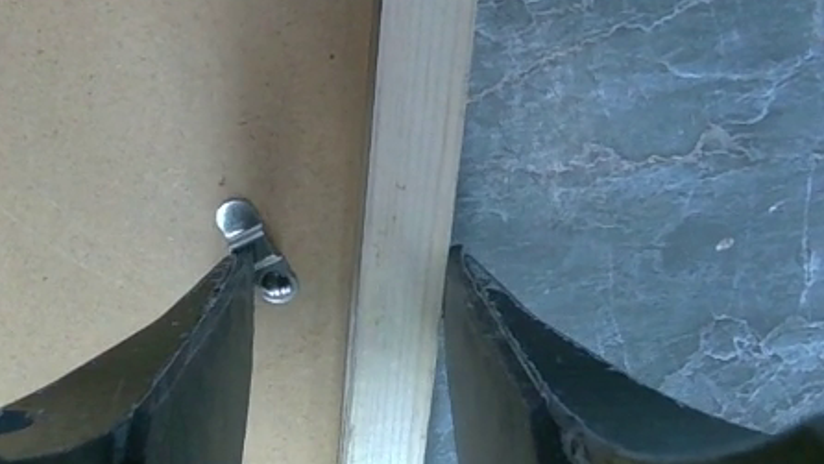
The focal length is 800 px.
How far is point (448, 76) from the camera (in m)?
0.136
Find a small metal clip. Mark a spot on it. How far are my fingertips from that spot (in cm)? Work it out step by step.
Where the fingertips would meet: pixel (349, 272), depth ≈ 15.0 cm
Small metal clip: pixel (239, 220), depth ≈ 15.2 cm
Ahead = object depth - fingertip depth = 15.2 - 15.0 = 0.2 cm
Right of the fingertips ≈ -2.1 cm
Down from the fingertips ≈ -0.9 cm
Total distance = sqrt(ahead^2 + right^2 + down^2) = sqrt(0.2^2 + (-2.1)^2 + (-0.9)^2) = 2.3 cm
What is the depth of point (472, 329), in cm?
10.6
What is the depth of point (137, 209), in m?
0.150
